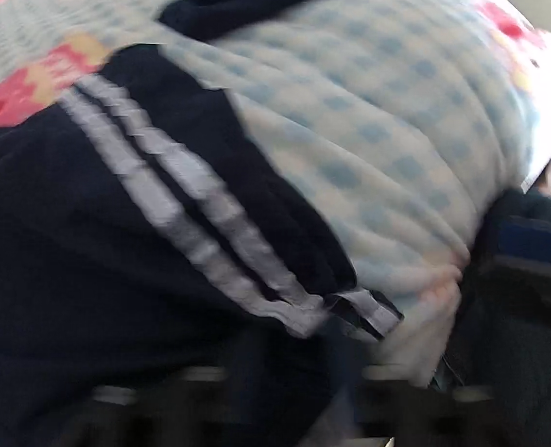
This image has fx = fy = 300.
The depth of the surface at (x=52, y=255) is 102 mm.
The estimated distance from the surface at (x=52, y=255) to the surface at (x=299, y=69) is 198 mm.
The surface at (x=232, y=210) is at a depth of 123 mm.
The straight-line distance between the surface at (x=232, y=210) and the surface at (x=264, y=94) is 101 mm.
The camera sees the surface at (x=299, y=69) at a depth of 203 mm.
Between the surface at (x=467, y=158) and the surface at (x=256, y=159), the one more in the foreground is the surface at (x=256, y=159).
